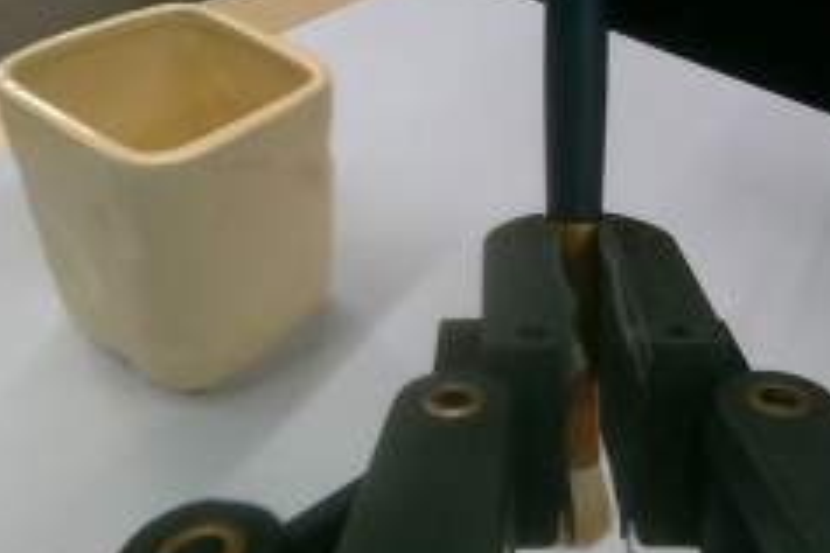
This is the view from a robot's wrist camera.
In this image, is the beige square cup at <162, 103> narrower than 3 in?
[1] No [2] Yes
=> [1] No
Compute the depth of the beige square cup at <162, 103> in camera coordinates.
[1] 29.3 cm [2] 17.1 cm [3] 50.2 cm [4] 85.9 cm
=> [1] 29.3 cm
